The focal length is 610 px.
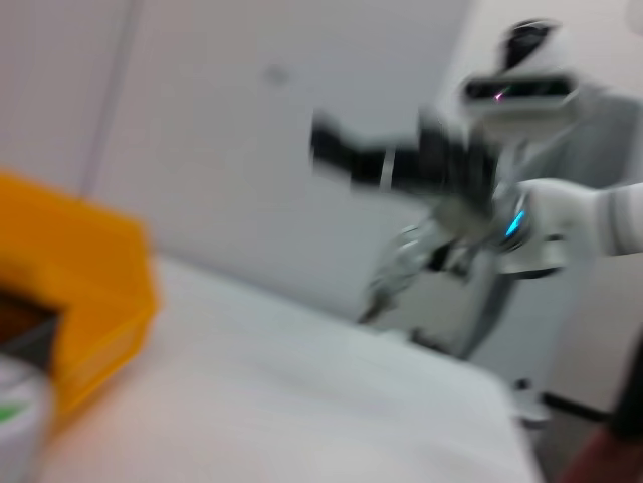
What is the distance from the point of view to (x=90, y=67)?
730mm

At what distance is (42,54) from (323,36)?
319 millimetres

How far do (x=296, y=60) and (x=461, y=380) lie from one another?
1.426 ft

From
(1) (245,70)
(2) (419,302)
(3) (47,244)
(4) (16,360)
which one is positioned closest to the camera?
(4) (16,360)

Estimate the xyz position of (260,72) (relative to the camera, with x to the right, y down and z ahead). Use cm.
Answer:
(-6.8, -21.5, 77.1)

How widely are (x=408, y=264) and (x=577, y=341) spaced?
1.442 m

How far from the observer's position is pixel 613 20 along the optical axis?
2.418 metres

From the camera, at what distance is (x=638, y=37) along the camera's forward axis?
95.46 inches

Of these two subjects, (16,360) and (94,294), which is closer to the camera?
(16,360)

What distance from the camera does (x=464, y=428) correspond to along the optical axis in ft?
1.972

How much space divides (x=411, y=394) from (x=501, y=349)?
1.499m

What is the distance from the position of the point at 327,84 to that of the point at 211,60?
14.8 centimetres

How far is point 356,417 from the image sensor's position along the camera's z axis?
0.552 m

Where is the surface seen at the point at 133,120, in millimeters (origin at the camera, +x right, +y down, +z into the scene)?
(-236, -162, 800)

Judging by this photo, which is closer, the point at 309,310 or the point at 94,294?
the point at 94,294

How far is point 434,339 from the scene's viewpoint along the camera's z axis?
230.1 centimetres

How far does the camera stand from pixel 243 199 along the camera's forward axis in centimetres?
81.0

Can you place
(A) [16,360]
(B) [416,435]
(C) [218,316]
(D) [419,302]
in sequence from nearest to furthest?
(A) [16,360]
(B) [416,435]
(C) [218,316]
(D) [419,302]

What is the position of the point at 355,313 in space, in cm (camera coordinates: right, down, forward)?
(5.5, 9.4, 83.1)

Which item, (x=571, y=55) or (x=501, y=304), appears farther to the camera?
(x=571, y=55)

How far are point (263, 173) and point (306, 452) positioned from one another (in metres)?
0.416

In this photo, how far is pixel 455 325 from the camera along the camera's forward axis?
2.320m

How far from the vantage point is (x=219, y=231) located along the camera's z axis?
82.2 cm
